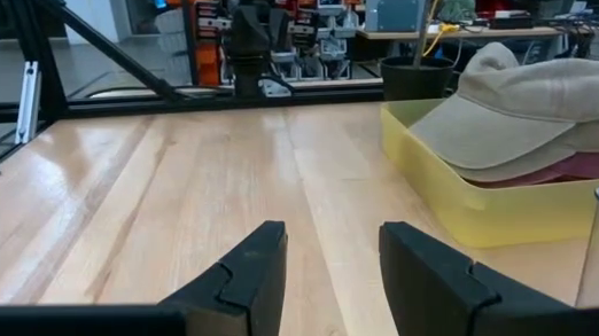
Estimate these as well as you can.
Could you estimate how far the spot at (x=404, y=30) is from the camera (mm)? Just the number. 2323
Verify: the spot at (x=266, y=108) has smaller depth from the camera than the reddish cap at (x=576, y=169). no
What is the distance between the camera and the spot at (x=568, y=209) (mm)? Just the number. 326
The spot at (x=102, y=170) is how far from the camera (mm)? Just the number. 501
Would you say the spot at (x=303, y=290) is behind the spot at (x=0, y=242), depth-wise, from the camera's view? no
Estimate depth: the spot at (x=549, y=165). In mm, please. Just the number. 381
